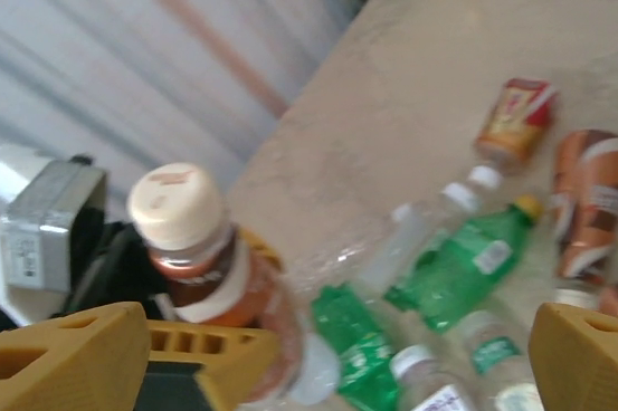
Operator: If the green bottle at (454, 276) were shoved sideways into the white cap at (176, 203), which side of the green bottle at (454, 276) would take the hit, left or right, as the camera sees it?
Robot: left
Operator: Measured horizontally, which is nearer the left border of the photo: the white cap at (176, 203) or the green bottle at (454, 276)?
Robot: the white cap
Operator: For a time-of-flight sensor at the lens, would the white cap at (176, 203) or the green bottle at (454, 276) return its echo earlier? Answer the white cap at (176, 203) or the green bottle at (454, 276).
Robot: the white cap
